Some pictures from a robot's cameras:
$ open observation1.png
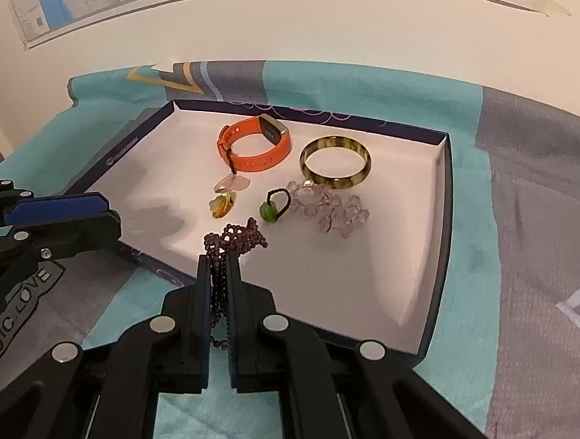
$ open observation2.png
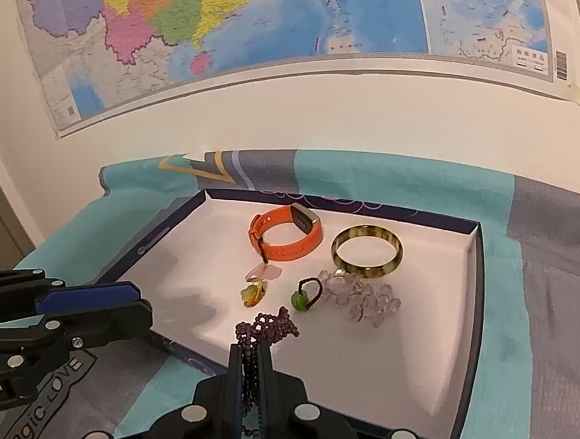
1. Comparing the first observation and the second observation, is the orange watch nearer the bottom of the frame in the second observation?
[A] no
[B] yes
[B]
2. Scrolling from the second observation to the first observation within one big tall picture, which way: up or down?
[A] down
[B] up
[A]
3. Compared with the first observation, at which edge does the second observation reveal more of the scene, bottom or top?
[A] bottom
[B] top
[B]
